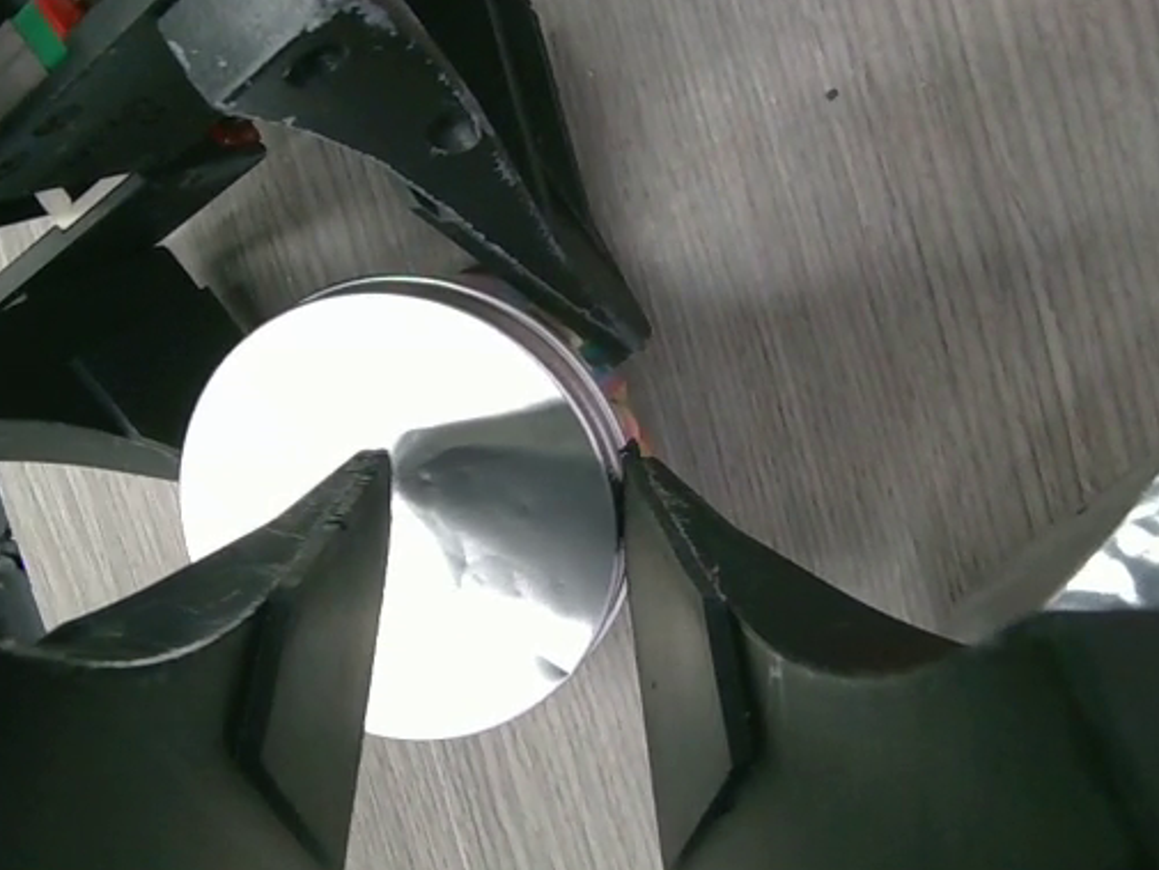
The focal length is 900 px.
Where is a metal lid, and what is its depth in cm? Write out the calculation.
Pixel: (421, 370)
Edges: (257, 331), (583, 653)
Apparent size = √((583 - 257)² + (653 - 331)²) = 458 px
True size ≈ 7.8 cm
Depth = focal length × true size / apparent size = 900 × 7.8 / 458 = 15.3 cm
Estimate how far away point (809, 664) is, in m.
0.061
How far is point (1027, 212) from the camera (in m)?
0.180
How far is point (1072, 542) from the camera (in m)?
0.143
